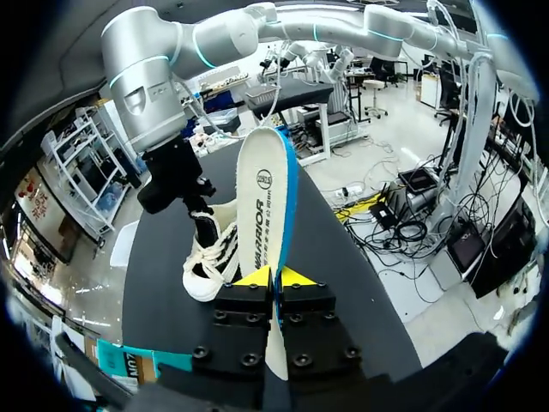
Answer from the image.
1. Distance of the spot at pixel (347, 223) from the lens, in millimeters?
1145 millimeters.
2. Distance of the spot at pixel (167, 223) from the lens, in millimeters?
550 millimeters.
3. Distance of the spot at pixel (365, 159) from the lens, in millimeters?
1661 millimeters.
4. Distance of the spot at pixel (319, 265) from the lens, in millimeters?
337 millimeters.
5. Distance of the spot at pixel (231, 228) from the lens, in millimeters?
333 millimeters.
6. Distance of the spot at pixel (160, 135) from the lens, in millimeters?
193 millimeters.
